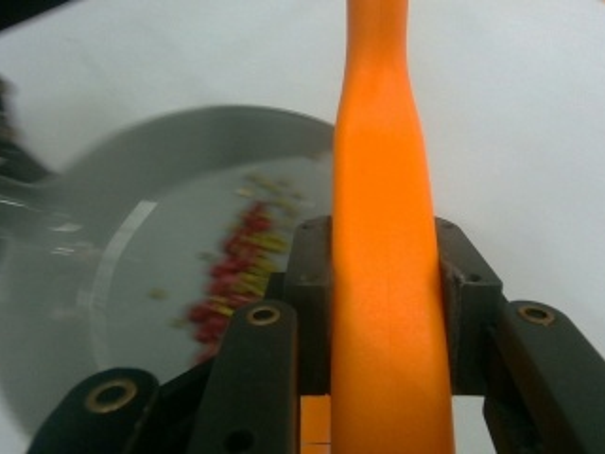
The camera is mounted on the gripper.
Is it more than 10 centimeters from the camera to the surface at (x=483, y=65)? yes
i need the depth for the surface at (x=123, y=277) Roughly 21.7 centimeters.
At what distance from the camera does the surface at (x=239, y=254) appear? It's about 21.2 centimeters away.
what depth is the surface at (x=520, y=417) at That's 6.3 centimeters.
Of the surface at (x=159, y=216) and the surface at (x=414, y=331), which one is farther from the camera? The more distant is the surface at (x=159, y=216).
